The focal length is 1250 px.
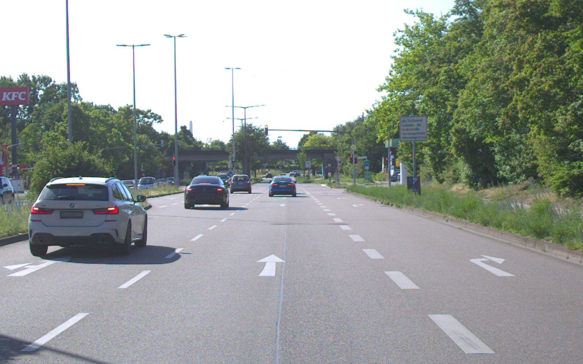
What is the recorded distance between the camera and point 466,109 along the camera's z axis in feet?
214

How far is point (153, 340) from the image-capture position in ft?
38.4

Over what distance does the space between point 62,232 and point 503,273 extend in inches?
303

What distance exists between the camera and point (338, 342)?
11448 mm

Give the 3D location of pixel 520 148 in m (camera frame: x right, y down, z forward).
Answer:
(10.17, -1.46, 55.53)

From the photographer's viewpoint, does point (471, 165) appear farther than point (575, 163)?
Yes

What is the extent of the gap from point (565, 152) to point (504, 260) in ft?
76.4

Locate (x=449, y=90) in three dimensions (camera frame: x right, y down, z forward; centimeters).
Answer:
(875, -505, 6916)

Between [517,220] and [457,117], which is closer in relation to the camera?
[517,220]

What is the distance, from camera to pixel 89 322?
1303cm

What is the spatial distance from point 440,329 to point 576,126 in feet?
96.4

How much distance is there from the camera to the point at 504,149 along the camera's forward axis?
63688 millimetres

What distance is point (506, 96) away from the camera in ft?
176

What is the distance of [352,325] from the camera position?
12.7m

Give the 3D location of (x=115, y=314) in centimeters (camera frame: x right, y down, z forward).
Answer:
(-194, 145, 1377)

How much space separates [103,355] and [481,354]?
3.23m

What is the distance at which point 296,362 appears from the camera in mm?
10167

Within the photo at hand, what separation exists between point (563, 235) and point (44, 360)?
15432 mm

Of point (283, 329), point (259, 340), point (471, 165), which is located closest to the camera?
point (259, 340)

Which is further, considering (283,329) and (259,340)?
(283,329)

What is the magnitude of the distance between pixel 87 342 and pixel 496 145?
53226 millimetres

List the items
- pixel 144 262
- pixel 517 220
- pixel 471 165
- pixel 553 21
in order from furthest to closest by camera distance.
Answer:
pixel 471 165 > pixel 553 21 > pixel 517 220 > pixel 144 262

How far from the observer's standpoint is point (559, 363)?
10.2m
